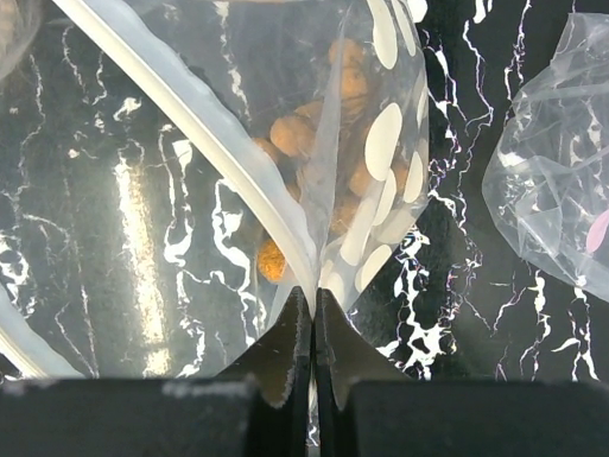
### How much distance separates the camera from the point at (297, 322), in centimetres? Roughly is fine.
11

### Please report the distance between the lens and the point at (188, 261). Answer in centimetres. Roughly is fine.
36

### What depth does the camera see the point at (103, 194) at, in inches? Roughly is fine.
14

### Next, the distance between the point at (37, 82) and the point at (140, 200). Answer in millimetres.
106

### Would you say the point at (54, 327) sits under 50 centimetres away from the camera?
yes

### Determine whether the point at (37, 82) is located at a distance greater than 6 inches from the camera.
yes

